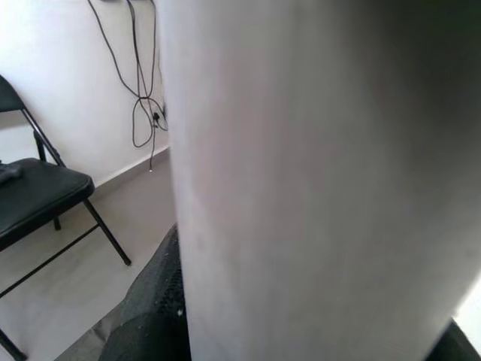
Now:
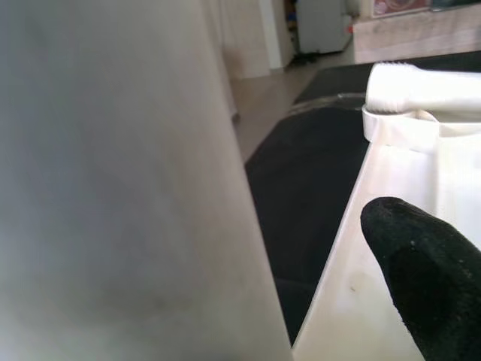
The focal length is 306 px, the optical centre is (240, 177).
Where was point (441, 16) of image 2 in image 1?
out of view
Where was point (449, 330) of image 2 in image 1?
on the gripper
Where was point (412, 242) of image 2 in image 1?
on the gripper
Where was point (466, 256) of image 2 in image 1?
on the gripper
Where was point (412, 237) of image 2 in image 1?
on the gripper
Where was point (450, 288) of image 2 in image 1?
on the gripper
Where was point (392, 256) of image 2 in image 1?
on the gripper
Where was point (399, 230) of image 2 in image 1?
on the gripper
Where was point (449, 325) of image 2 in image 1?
on the gripper
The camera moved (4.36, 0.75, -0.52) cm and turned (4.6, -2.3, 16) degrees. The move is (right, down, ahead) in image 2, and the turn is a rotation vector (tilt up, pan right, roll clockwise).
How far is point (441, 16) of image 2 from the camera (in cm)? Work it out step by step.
Same point in image 1: out of view, so can't triangulate
Depth by eye ≈ 89.0 cm
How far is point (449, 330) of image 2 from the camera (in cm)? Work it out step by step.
Same point in image 1: it moves with the camera, so can't triangulate
Depth by eye ≈ 6.3 cm
